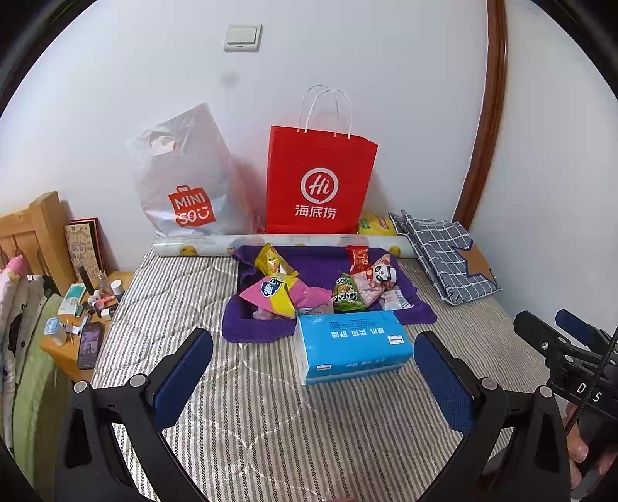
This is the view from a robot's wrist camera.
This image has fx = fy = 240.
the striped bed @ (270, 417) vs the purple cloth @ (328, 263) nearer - the striped bed
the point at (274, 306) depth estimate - 12.5 inches
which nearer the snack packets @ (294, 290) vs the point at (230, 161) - the snack packets @ (294, 290)
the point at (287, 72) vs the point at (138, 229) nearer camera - the point at (287, 72)
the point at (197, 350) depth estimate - 3.5 inches
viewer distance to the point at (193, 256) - 18.9 inches
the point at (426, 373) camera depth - 3.6 inches
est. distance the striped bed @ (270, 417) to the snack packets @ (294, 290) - 6.9 inches
